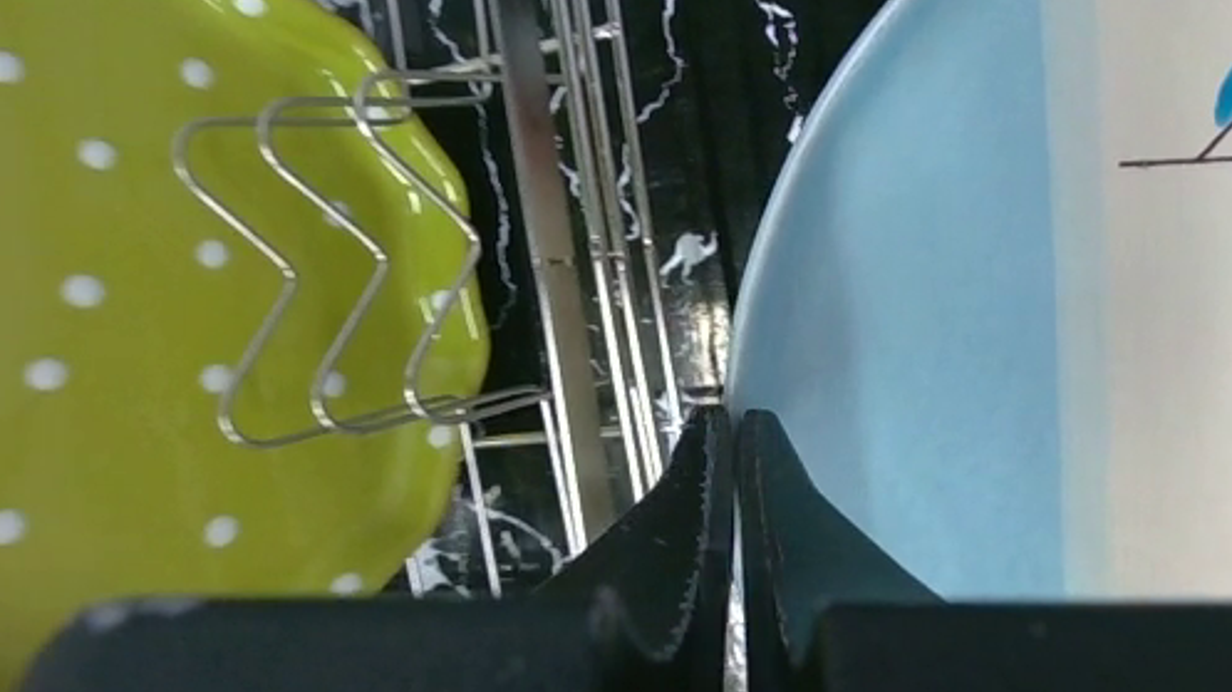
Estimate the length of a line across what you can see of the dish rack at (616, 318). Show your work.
True size ~ 12.1 cm
Opposite edges: (181, 180), (636, 116)
Size in pixels = sqrt((636 - 181)**2 + (180 - 116)**2) = 459 px
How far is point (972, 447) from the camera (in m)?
0.176
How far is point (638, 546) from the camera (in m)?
0.090
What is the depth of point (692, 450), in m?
0.121
